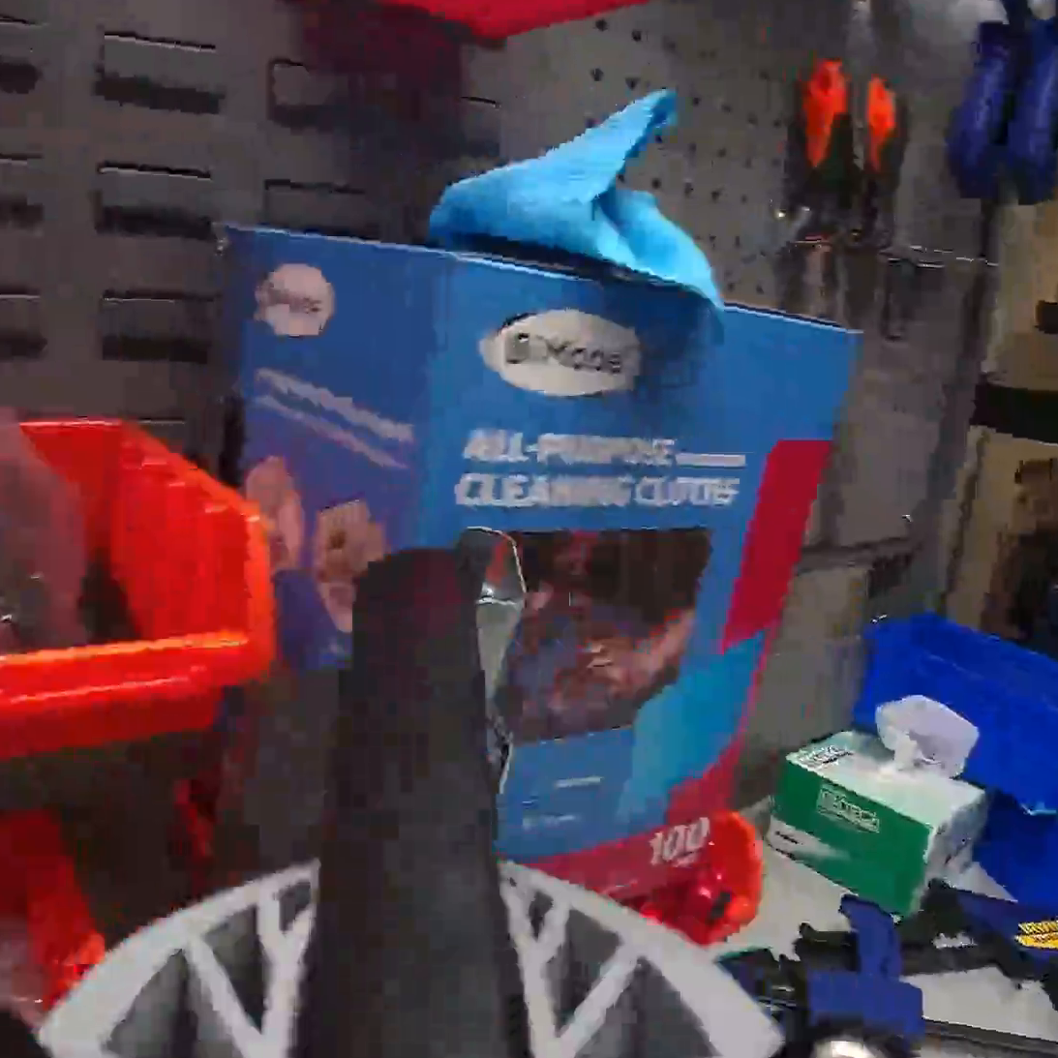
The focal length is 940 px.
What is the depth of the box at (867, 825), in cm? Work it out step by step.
Physical size ≈ 9.4 cm
Endpoints: (839, 883), (897, 767)
Size in the image = √((897 - 839)² + (883 - 767)²) = 130 px
Distance from the camera = focal length · physical size / size in the image = 940 · 9.4 / 130 = 68.0 cm
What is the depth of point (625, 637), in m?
0.32
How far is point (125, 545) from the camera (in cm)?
37.2
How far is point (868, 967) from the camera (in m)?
0.54
